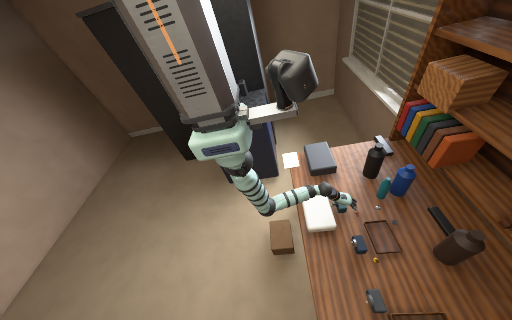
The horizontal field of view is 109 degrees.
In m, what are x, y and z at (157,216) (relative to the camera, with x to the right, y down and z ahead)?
(-1.416, 0.812, 2.646)

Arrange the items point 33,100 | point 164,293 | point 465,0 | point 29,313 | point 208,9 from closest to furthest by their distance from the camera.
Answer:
point 208,9 → point 465,0 → point 164,293 → point 29,313 → point 33,100

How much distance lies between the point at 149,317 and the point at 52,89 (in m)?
3.788

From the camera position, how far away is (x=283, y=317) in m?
1.584

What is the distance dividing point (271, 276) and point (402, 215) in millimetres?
1293

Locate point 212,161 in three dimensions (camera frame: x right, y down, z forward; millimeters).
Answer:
(-753, 26, 3185)

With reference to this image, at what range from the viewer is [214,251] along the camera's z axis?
6.927ft

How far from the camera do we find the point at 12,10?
107.30 inches

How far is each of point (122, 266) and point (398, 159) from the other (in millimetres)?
3129

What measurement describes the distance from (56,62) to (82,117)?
947 mm

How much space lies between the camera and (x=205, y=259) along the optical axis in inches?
81.62

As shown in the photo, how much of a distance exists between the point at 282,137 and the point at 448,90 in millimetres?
2315

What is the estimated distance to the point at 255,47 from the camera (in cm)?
204.5

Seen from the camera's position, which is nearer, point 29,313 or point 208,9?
point 208,9

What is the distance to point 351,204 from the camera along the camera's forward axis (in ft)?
3.330

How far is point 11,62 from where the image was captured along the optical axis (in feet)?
8.603

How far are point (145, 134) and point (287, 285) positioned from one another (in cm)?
437.5

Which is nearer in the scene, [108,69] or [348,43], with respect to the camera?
[348,43]

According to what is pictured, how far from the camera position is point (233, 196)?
8.452ft

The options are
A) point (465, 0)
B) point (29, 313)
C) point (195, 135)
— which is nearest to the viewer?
point (195, 135)

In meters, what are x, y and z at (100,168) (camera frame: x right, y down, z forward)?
(-3.057, 0.167, 3.618)

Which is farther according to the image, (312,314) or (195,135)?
(312,314)

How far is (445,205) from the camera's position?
1.114 meters
